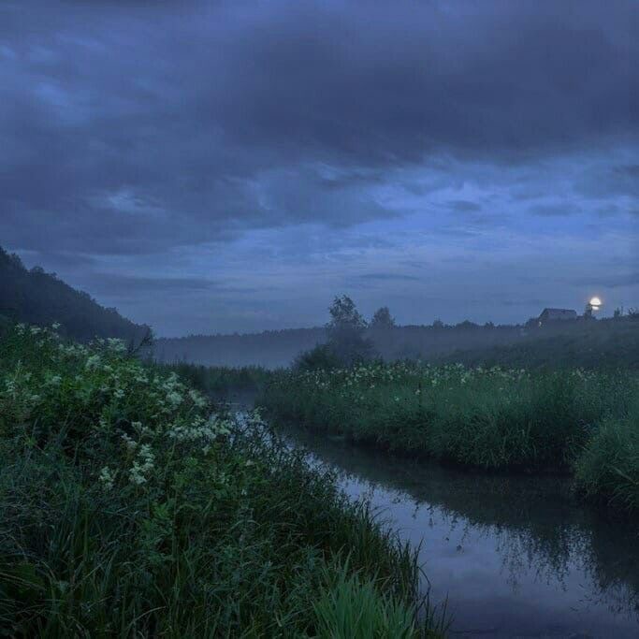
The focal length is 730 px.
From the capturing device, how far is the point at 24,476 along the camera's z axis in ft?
18.0

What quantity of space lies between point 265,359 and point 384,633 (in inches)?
2621

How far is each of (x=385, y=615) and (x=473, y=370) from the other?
21734mm

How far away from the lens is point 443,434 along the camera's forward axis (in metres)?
14.6

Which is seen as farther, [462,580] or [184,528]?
[462,580]

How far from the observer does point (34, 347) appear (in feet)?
38.2

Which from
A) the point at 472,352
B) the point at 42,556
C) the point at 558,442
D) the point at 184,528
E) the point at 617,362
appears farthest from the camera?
the point at 472,352

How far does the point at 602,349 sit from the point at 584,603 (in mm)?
32918

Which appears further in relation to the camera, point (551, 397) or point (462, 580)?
point (551, 397)

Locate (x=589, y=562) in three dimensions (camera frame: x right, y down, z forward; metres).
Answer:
(3.19, 2.87, 8.61)

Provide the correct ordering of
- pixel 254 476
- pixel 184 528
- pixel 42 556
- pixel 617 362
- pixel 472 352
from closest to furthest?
pixel 42 556 < pixel 184 528 < pixel 254 476 < pixel 617 362 < pixel 472 352

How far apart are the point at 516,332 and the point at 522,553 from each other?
59096mm

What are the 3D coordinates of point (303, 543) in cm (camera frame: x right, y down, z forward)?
(-15, 216, 705)

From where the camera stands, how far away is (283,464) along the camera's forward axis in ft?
28.8

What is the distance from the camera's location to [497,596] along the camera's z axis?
7387 millimetres

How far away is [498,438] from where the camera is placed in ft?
45.1

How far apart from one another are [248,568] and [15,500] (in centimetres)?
173

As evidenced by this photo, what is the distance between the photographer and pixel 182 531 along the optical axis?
569 cm

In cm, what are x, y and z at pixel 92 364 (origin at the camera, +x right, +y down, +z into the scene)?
(-267, 53, 857)

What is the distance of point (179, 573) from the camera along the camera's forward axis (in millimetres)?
4957

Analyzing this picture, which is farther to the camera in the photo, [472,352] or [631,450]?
[472,352]

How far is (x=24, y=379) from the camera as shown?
794 centimetres

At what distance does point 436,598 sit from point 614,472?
16.1 feet
